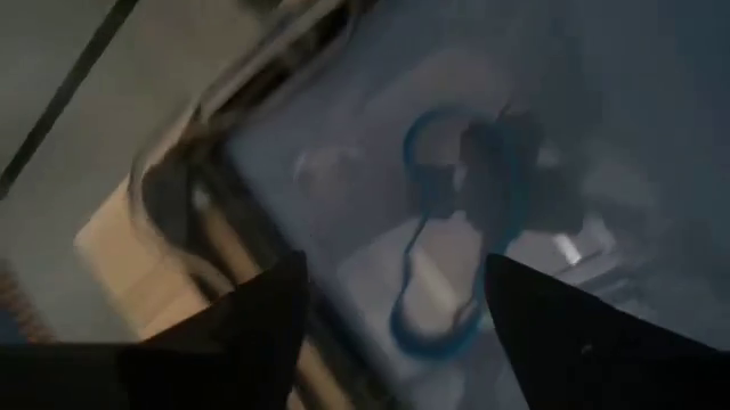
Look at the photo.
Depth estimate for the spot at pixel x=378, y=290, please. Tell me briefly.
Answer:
Somewhere near 23.4 cm.
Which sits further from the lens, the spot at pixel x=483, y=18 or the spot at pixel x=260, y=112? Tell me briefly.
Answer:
The more distant is the spot at pixel x=260, y=112.
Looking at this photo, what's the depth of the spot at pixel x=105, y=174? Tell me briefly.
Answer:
Somewhere near 152.9 cm.
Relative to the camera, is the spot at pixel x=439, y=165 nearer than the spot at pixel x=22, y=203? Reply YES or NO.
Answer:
YES.
